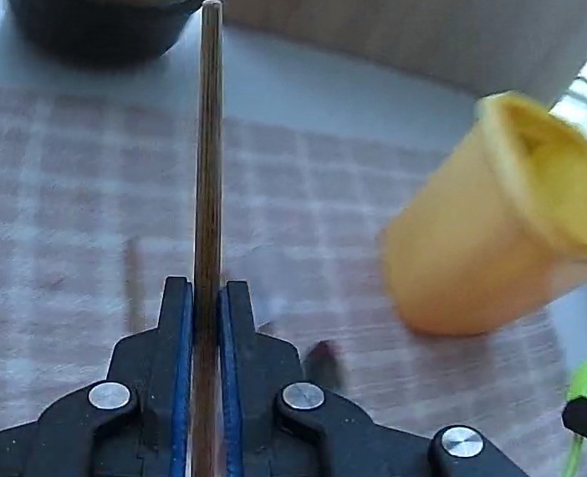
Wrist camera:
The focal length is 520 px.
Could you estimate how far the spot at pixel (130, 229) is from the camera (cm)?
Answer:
about 28.9 cm
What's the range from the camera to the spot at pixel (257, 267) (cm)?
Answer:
about 32.0 cm
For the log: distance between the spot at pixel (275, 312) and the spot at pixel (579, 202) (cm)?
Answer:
about 24.5 cm
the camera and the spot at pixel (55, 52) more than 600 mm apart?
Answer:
no
